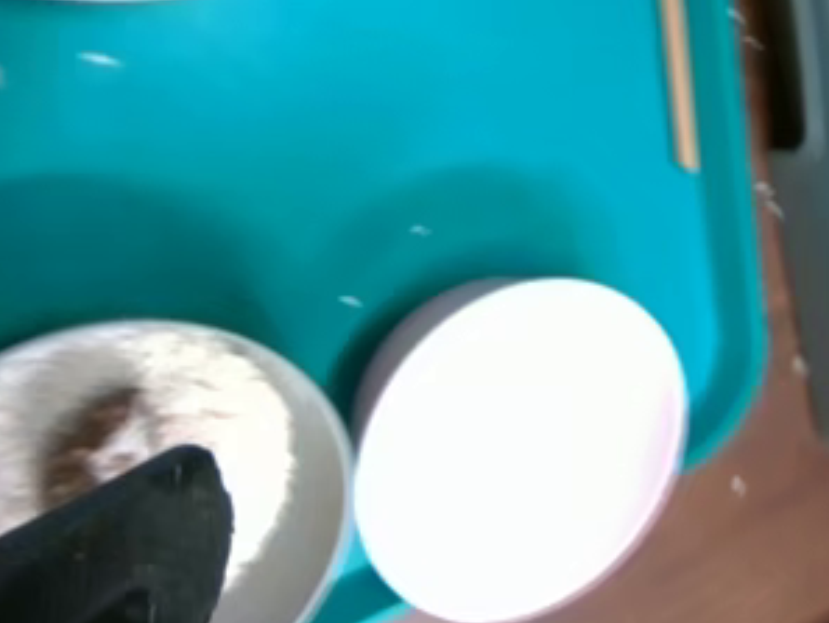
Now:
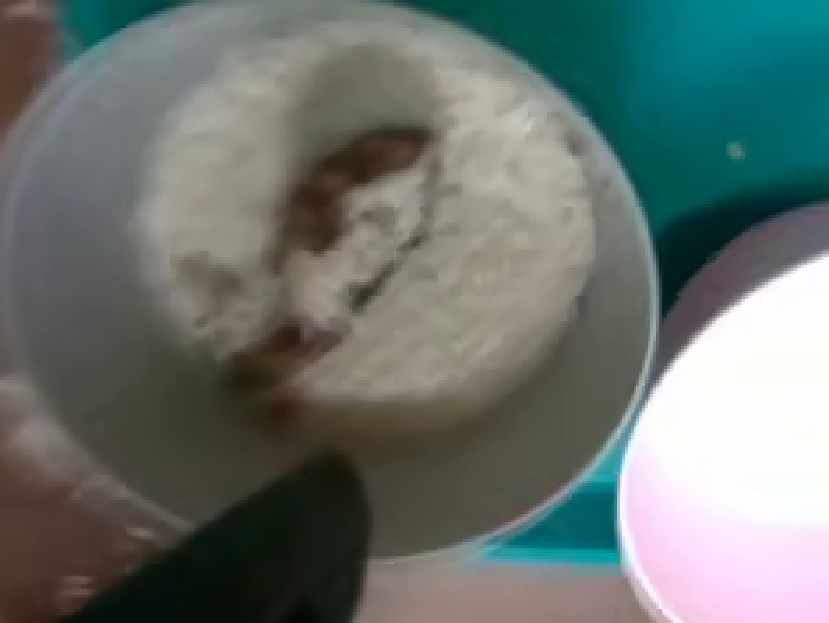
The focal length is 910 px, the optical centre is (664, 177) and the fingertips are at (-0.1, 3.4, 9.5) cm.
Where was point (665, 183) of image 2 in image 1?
[314, 341]
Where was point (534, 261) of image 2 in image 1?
[245, 436]
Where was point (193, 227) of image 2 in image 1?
out of view
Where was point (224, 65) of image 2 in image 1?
out of view
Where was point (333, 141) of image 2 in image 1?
[58, 429]
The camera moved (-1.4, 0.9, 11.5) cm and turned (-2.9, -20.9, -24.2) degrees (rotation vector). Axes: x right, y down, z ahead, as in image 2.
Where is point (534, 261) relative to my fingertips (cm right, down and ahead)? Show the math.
In image 1: (245, 436)
Lens distortion: small, but the parallax is too slight for a reliable depth
Estimated depth ≈ 20.8 cm
Right of the camera = (x − centre x) × depth / focal length = (534 − 664) × 20.8 / 910 = -3.0 cm
Down from the camera = (y − centre y) × depth / focal length = (261 − 177) × 20.8 / 910 = 1.9 cm
From the fingertips = (right, down, depth) − fingertips = (-3.0, 1.9, 20.8) − (-0.1, 3.4, 9.5) = (-2.9, -1.5, 11.3) cm
If I closed now, would that point be between the fingertips? no
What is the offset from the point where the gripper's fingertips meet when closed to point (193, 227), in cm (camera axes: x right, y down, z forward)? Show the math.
In image 1: out of view, so can't triangulate
Estimated depth ≈ 18.2 cm
Right of the camera = (x − centre x) × depth / focal length = (193 − 664) × 18.2 / 910 = -9.4 cm
Down from the camera = (y − centre y) × depth / focal length = (227 − 177) × 18.2 / 910 = 1.0 cm
From the fingertips = (right, down, depth) − fingertips = (-9.4, 1.0, 18.2) − (-0.1, 3.4, 9.5) = (-9.3, -2.4, 8.7) cm
If I closed now, would that point be between the fingertips? no
